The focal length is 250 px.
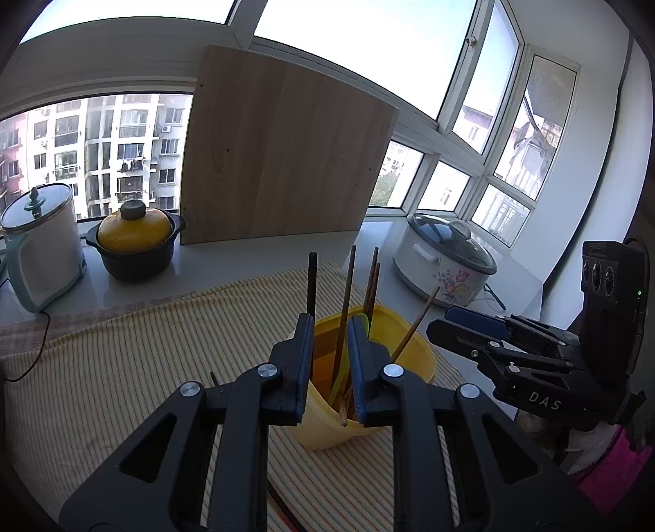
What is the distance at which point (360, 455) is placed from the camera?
0.242 metres

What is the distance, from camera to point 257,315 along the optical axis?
39.1 cm

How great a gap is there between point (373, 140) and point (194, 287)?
57.8cm

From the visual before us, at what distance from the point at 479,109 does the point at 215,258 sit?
4.709ft

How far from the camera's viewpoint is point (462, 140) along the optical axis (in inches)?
40.23

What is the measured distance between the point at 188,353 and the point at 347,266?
414 millimetres

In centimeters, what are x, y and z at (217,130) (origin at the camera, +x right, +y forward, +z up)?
(-20.6, 39.6, 24.0)

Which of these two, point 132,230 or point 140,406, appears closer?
point 140,406

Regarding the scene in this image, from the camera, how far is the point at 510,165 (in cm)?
129.0

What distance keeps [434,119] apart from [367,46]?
0.485 metres

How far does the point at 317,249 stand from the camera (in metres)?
0.635

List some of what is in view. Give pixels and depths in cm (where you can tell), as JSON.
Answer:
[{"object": "striped cloth", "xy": [122, 368]}, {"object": "wooden board", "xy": [283, 155], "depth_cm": 51.2}, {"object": "black chopstick", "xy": [312, 282]}, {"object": "yellow-lidded pot", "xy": [135, 242], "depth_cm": 31.3}, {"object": "kettle", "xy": [39, 245]}, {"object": "floral rice cooker", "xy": [443, 262], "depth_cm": 50.7}]

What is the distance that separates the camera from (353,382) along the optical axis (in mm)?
76

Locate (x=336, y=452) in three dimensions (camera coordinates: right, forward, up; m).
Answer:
(0.010, 0.240, -0.236)

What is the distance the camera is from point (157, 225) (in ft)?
1.173

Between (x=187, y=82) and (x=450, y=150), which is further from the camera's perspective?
(x=450, y=150)

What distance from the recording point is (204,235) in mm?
498

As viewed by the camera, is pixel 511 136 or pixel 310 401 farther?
pixel 511 136
